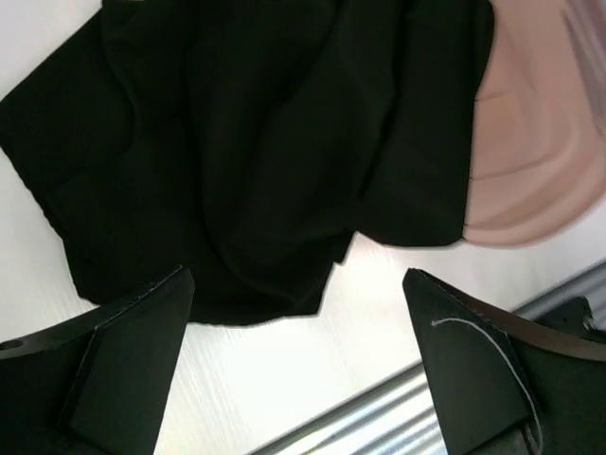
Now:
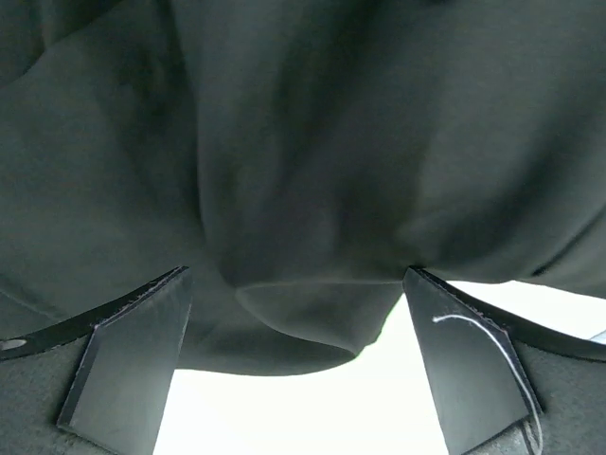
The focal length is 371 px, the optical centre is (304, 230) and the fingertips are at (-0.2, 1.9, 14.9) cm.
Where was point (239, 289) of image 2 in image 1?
[224, 244]
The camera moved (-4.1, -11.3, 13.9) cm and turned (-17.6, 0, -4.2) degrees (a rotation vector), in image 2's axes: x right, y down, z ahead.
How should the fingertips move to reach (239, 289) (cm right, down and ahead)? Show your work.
In image 1: (224, 244)
Lens distortion: small
With the camera's turn undone = (224, 244) rotated by (17.6, 0, 4.2) degrees = (224, 121)
Shift in y = 121 − 289 = -168 px
Pixels from centre = 121 − 230 = -109 px
Depth = (focal length × move down − pixels from centre × move ahead) / shift = (371 × (-11.3) − (-109) × 13.9) / (-168) = (-4192.3 − (-1515.1)) / (-168) = -2677.2 / (-168) = 15.9 cm
Right of the camera = (x − centre x) × depth / focal length = (239 − 304) × 15.9 / 371 = -2.8 cm
Down from the camera = (y − centre y) × depth / focal length = (289 − 230) × 15.9 / 371 = 2.5 cm
Offset = (right, down, depth) − fingertips = (-2.8, 2.5, 15.9) − (-0.2, 1.9, 14.9) = (-2.6, 0.6, 1.0) cm
Is that point where the fingertips would close? maybe
